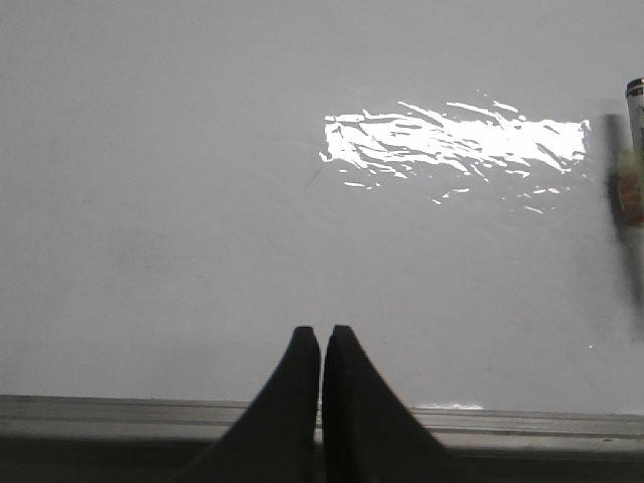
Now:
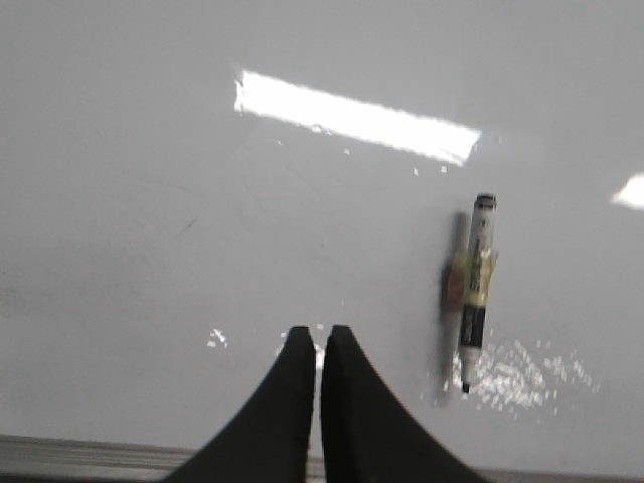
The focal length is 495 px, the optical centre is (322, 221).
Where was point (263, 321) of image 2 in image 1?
[410, 263]
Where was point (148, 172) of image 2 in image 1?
[266, 132]
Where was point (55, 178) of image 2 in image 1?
[183, 151]
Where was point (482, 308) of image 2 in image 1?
out of view
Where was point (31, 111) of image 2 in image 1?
[153, 95]
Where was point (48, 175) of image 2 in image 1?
[176, 150]
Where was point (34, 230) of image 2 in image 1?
[171, 202]
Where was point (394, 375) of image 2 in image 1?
[578, 306]
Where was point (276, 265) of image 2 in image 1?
[412, 203]
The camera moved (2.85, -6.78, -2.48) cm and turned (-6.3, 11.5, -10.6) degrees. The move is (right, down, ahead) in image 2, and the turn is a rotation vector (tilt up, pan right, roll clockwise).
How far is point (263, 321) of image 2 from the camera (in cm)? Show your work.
Match in image 1: (410, 263)
Lens distortion: small
Corrected for the turn = (410, 263) rotated by (6.3, -11.5, 10.6) degrees = (306, 214)
Shift in y = 214 - 321 = -107 px
Pixels from centre = 214 - 221 = -7 px
Depth = (focal length * move down - pixels from centre * move ahead) / shift = (495 * (-6.78) - (-7) * (-2.48)) / (-107) = (-3356.1 - 17.36) / (-107) = -3373.46 / (-107) = 31.5 cm
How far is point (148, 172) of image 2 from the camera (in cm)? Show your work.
Match in image 1: (266, 132)
Lens distortion: small
Corrected for the turn = (266, 132) rotated by (6.3, -11.5, 10.6) degrees = (183, 50)
Shift in y = 50 - 172 = -122 px
Pixels from centre = 50 - 221 = -171 px
Depth = (focal length * move down - pixels from centre * move ahead) / shift = (495 * (-6.78) - (-171) * (-2.48)) / (-122) = (-3356.1 - 424.08) / (-122) = -3780.18 / (-122) = 31.0 cm
